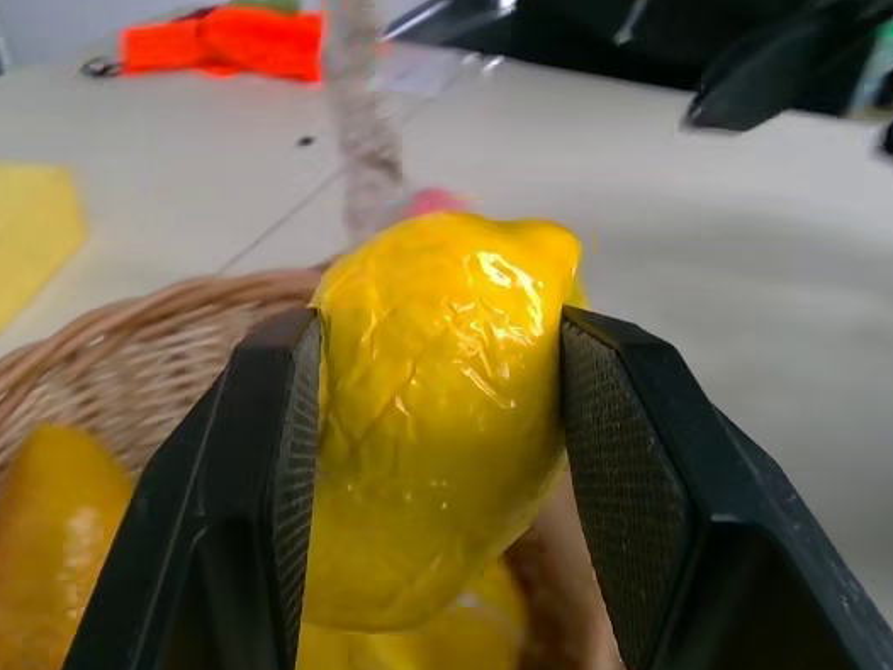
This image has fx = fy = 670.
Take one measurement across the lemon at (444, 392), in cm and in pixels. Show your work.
Real size ≈ 6.2 cm
Edge pixels: (437, 615), (450, 211)
Size in the image = √((450 − 437)² + (615 − 211)²) = 404 px
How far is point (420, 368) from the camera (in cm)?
9.2
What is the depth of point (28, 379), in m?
0.207
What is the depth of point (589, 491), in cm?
8.5
